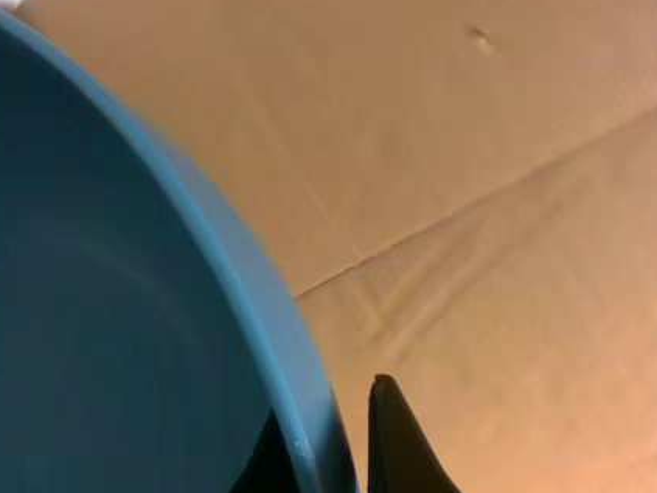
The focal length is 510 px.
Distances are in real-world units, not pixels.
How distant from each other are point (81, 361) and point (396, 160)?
35.0 centimetres

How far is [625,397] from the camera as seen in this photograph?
44.5 cm

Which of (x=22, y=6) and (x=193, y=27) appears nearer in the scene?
(x=193, y=27)

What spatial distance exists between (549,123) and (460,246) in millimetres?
129

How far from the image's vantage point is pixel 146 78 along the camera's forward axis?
1.652 ft

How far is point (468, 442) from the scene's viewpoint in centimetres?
51.3

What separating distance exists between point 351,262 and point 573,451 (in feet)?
0.92

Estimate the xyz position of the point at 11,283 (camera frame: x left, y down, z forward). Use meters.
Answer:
(0.089, 0.010, 0.145)

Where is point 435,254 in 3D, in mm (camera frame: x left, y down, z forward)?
(-100, 7, 466)

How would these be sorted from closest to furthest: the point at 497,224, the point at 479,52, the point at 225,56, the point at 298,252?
1. the point at 479,52
2. the point at 497,224
3. the point at 225,56
4. the point at 298,252

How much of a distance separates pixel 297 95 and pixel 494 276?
0.798 feet

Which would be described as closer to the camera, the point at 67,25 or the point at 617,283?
the point at 617,283

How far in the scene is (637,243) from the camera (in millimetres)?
404

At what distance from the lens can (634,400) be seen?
1.451ft

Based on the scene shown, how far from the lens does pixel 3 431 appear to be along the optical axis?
152mm

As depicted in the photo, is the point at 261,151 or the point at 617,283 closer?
the point at 617,283

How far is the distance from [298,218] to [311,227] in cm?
1.5

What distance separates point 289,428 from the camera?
2.91 inches

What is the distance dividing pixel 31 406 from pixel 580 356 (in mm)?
436

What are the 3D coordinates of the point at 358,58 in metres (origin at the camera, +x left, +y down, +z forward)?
(-0.026, -0.162, 0.430)

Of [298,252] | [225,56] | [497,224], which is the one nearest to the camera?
[497,224]

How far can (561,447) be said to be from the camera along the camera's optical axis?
480 mm

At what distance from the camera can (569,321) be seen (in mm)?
441
